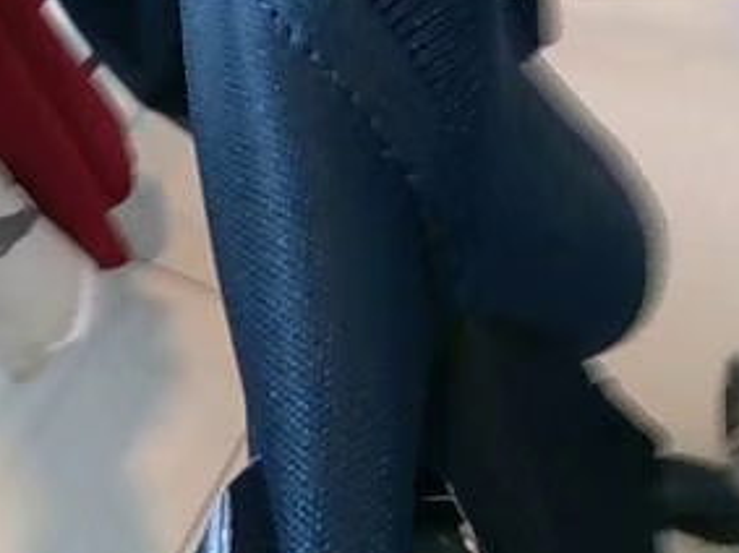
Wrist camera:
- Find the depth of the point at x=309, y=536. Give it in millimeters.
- Around 74 mm.
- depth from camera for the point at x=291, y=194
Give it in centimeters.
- It's 8.4 cm away.
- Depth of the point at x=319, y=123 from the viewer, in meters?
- Its depth is about 0.085 m.
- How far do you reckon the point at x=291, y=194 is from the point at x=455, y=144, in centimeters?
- approx 1.4 cm
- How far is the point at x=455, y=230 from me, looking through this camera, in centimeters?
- Estimated at 8.8 cm.
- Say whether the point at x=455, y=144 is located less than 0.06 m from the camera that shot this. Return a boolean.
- false
